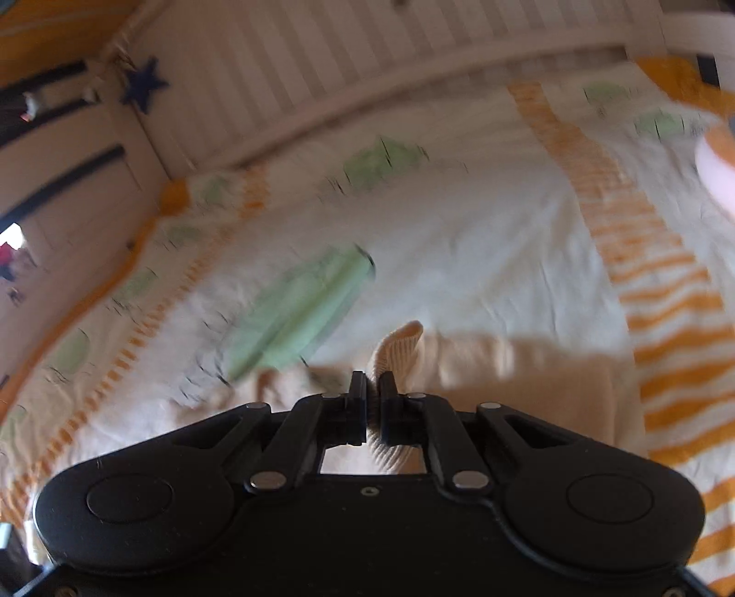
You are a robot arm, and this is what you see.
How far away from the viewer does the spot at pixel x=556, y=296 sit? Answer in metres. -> 0.27 m
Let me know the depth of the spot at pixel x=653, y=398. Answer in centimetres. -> 15 cm
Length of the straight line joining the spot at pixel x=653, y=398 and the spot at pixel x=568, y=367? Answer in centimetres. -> 7 cm
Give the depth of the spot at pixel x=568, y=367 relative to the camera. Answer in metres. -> 0.20 m
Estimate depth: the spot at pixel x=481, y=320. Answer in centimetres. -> 28 cm
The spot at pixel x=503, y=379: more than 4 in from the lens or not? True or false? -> true
